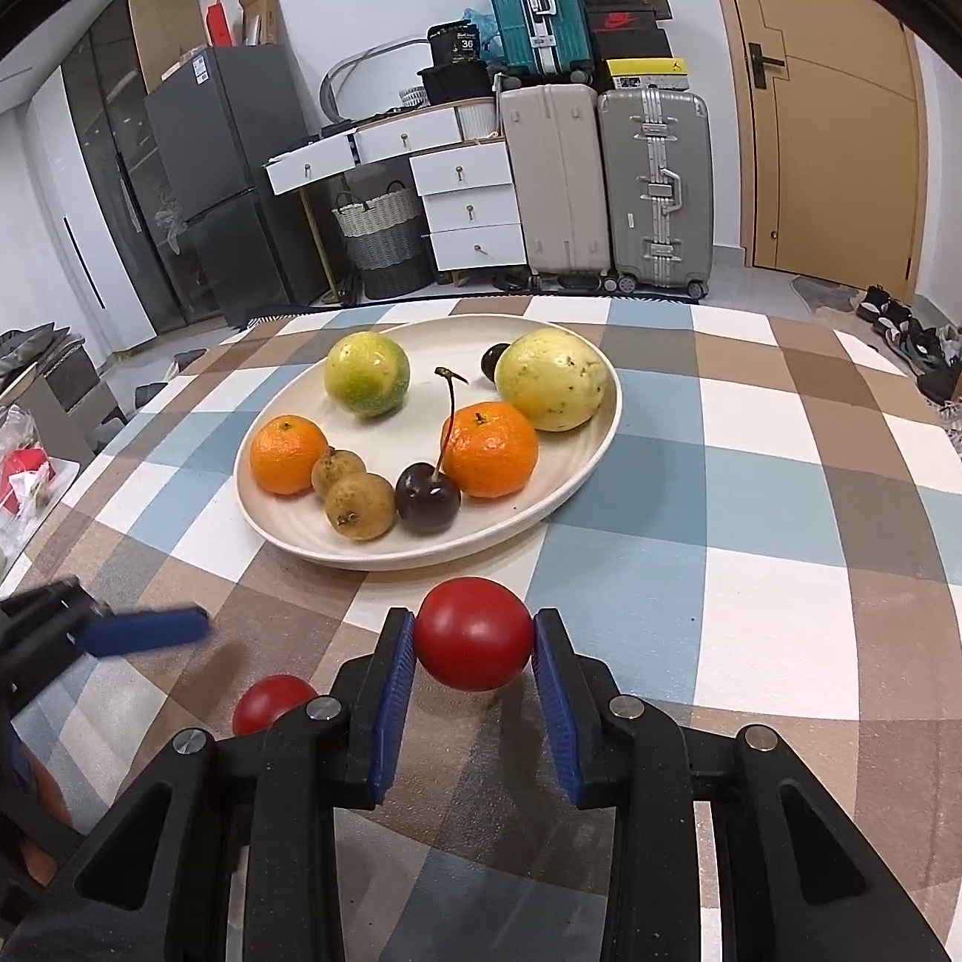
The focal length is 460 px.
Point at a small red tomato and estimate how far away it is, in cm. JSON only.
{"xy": [473, 629], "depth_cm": 10.9}
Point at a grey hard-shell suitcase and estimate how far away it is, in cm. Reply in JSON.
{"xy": [666, 249], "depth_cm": 118.0}
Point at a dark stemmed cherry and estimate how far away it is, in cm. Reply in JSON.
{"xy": [428, 499], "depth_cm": 17.3}
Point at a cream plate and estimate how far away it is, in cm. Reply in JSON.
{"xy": [399, 439], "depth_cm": 23.7}
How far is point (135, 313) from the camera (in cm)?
215.1
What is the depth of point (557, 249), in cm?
134.7
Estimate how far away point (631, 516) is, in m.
0.178
